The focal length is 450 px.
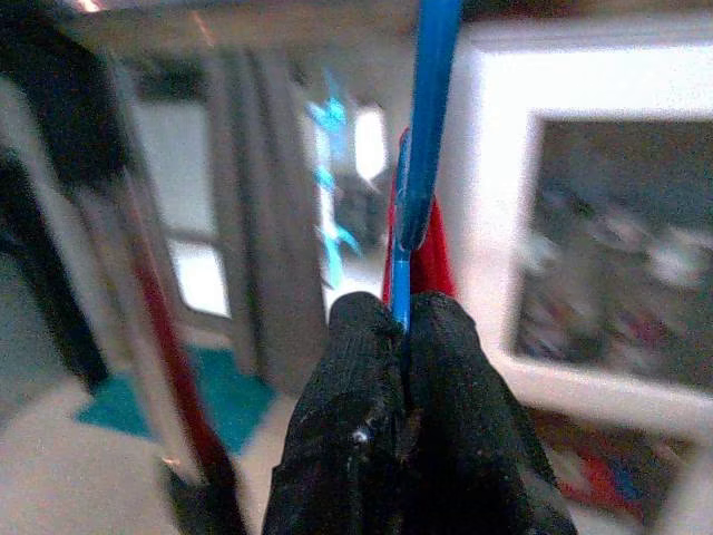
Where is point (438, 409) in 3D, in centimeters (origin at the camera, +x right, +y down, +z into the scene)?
(1.2, 2.1, 6.5)

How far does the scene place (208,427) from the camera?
0.165 meters

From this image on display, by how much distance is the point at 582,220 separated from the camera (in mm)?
480

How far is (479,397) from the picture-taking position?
0.210 feet

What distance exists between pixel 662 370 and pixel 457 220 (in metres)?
0.288

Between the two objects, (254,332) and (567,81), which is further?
(254,332)

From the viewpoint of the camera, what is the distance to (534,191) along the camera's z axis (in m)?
0.451

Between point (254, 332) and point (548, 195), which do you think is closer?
point (548, 195)

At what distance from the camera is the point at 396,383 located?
68 millimetres

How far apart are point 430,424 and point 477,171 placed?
1.403 ft

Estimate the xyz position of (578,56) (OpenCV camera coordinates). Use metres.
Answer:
(0.190, -0.180, 0.382)

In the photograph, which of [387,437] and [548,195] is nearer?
[387,437]

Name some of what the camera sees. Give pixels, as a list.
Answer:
- thin blue hanger (427, 134)

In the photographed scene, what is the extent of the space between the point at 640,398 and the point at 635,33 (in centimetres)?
36.8

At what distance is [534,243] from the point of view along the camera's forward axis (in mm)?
476

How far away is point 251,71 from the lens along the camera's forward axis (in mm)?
726

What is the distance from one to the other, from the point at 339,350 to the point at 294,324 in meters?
0.863

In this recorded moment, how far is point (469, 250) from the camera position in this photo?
19.46 inches
